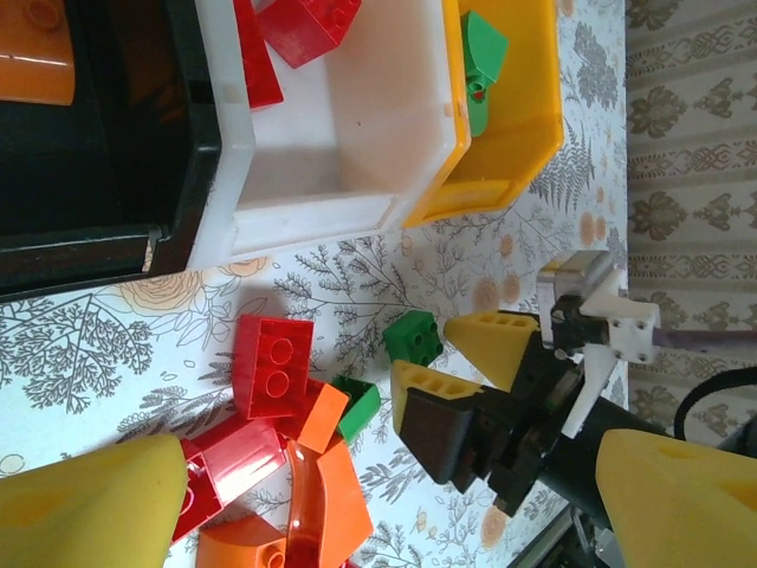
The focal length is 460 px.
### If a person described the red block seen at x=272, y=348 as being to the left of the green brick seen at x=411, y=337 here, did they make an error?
no

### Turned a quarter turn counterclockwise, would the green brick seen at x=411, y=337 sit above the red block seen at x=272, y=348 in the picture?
yes

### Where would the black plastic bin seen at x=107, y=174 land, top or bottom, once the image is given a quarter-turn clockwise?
top

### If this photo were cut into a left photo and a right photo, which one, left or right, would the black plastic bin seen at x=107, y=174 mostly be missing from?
right

